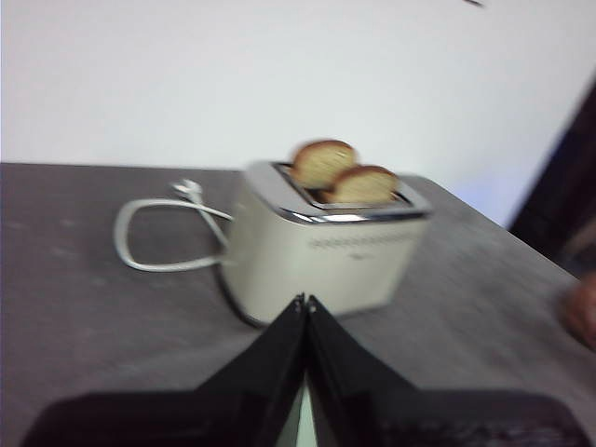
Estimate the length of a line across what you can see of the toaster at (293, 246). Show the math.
Physical size ~ 24.9 cm
Edges: (229, 237), (407, 264)
Size in pixels = sqrt((407 - 229)**2 + (264 - 237)**2) = 180 px
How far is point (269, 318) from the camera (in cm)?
52.5
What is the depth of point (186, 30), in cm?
75.0
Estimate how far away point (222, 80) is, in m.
0.834
